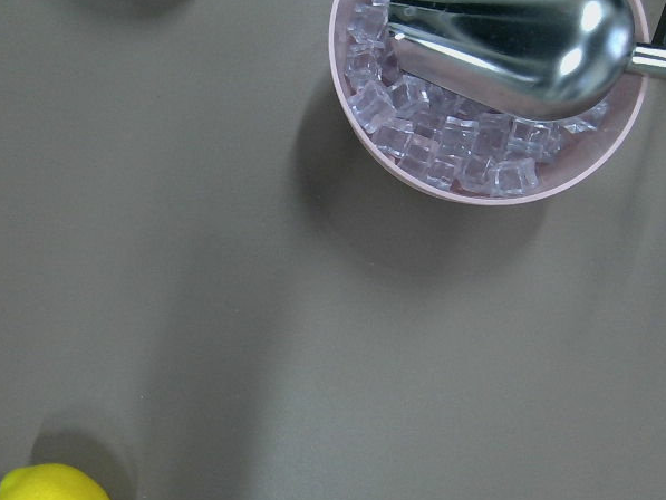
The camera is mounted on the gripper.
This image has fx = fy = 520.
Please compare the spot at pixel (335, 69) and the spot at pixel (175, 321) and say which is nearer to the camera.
the spot at pixel (335, 69)
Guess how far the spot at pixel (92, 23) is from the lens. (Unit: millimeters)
406 millimeters
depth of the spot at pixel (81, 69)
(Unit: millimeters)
403 millimeters
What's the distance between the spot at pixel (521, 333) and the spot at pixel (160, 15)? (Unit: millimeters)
380 millimeters
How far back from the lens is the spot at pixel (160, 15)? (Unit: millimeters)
409 millimeters
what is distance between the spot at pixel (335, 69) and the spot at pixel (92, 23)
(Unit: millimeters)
221 millimeters
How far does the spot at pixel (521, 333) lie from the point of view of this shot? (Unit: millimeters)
405 millimeters
